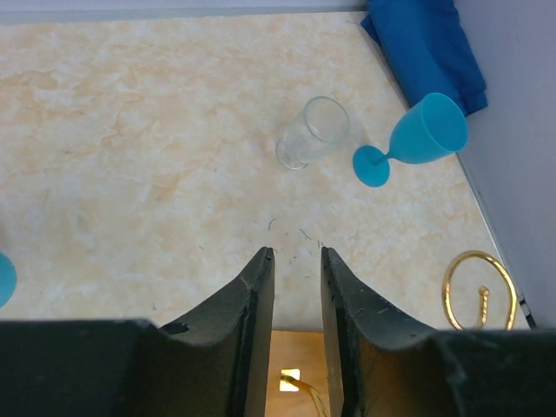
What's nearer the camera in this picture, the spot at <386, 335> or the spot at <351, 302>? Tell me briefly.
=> The spot at <386, 335>.
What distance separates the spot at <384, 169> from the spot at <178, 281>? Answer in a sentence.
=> That's roughly 38.1 cm.
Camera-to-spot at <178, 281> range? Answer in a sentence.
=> That's 47.5 cm.
